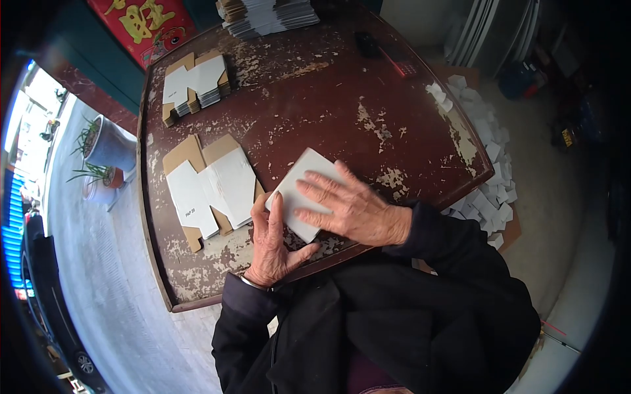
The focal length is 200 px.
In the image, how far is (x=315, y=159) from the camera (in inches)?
11.91

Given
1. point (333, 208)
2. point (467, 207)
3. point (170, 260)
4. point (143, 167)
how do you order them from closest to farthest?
point (333, 208) < point (170, 260) < point (143, 167) < point (467, 207)

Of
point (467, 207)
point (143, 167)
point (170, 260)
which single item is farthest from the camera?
point (467, 207)

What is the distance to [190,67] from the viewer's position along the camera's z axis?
0.427 m

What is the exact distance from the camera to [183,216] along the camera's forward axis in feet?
1.224

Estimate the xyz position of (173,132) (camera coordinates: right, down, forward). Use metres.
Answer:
(-0.364, -0.168, 0.425)

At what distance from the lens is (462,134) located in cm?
40.1

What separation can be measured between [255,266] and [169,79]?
1.934ft

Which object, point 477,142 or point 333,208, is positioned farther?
point 477,142

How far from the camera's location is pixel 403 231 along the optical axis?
0.811ft

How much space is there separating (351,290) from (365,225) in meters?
0.107

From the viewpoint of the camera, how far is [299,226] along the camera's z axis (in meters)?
0.291

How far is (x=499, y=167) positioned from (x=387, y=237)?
3.463ft

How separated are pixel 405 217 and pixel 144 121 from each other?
71.2cm

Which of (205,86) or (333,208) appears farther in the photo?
(205,86)

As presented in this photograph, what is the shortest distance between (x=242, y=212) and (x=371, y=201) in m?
0.236

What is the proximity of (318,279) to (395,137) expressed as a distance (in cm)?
33.5

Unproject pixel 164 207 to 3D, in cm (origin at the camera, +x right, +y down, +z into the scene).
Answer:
(-34.5, 2.7, 38.7)

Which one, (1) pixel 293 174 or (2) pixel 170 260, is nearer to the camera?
(1) pixel 293 174

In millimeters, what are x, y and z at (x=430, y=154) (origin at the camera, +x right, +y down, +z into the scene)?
(269, -94, 393)

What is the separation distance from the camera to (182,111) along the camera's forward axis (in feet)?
1.373

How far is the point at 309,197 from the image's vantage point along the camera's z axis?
0.286 metres

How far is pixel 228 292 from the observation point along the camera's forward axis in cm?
30.1
